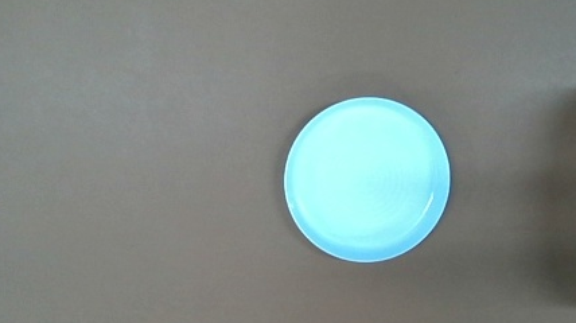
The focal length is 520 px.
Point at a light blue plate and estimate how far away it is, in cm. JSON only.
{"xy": [366, 167], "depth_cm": 59.7}
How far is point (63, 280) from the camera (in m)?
0.631
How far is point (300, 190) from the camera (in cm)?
60.1
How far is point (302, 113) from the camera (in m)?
0.595
